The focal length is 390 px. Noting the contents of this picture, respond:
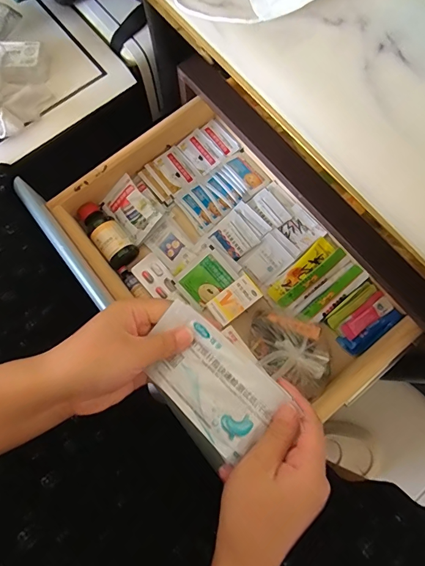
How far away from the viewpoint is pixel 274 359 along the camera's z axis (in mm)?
441

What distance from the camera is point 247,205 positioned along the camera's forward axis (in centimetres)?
53.7

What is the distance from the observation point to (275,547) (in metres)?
0.266

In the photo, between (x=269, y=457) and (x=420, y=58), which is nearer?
(x=269, y=457)

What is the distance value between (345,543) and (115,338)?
12.20 inches

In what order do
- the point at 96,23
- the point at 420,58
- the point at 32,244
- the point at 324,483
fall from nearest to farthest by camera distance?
the point at 324,483, the point at 420,58, the point at 32,244, the point at 96,23

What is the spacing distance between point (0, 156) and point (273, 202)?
0.359 meters

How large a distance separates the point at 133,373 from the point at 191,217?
1.011 feet

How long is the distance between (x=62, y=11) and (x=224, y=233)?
0.389 metres

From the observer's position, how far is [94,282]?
18.47 inches

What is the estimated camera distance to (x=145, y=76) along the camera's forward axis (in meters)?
0.532

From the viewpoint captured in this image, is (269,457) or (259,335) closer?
(269,457)

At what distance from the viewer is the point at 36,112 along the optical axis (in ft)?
1.536

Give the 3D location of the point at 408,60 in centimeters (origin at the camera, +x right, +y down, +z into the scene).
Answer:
(17.1, -19.4, 32.3)

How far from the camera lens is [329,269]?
0.514 meters

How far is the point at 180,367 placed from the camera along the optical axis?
0.310 metres

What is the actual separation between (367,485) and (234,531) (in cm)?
27.7

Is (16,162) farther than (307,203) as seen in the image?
No

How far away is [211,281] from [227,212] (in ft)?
0.335

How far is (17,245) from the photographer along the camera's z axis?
44.8cm

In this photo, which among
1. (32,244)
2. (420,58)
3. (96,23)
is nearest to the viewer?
(420,58)

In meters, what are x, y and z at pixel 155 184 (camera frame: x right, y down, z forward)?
(-0.084, -0.145, 0.550)

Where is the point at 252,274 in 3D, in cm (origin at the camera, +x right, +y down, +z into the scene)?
(5.5, -1.4, 53.2)
